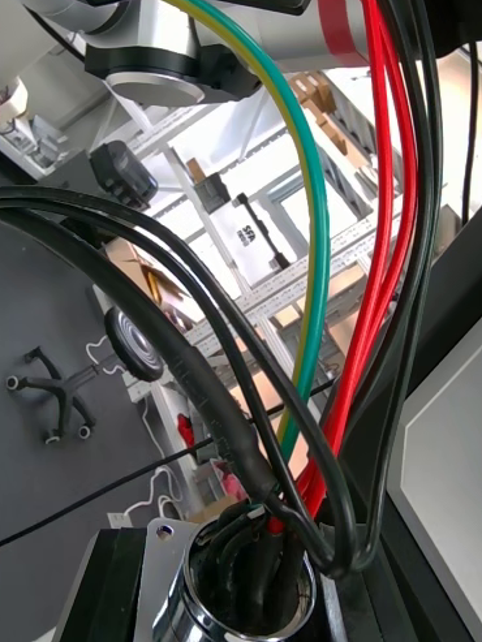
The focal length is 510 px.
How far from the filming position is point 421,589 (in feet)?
0.597

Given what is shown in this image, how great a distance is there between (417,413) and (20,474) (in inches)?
68.03

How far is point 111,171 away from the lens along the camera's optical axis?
2675mm

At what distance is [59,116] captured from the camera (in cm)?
293.5

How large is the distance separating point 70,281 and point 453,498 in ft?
9.208

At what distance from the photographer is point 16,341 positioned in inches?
79.75

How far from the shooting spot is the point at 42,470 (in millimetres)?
1764

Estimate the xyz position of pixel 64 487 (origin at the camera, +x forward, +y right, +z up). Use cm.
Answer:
(182.6, -62.6, -59.3)

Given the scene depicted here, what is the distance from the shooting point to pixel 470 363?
7.05 inches

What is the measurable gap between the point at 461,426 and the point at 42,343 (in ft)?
7.254

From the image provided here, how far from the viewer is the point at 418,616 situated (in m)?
0.187

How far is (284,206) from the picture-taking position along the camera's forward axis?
394.0 cm

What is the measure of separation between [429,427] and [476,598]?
56mm

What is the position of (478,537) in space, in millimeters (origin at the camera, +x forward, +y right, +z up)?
(167, 78, -71)

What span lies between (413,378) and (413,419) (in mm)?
16

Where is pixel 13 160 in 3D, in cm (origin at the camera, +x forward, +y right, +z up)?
(266.0, -118.9, 84.1)

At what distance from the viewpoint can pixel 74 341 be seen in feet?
8.072

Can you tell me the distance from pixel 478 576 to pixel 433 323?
3.44 inches
